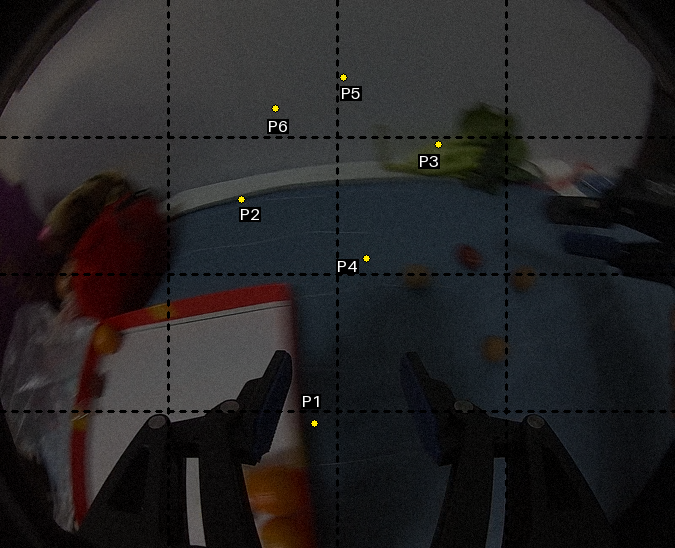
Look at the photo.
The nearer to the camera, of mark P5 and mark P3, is mark P5.
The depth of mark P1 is 16.6 centimetres.
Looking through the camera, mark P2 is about 31.9 centimetres away.
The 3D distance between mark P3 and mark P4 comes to 21.1 centimetres.
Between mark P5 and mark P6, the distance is 9.8 centimetres.
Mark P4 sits 24.5 centimetres from the camera.
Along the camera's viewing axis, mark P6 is 27.2 centimetres out.
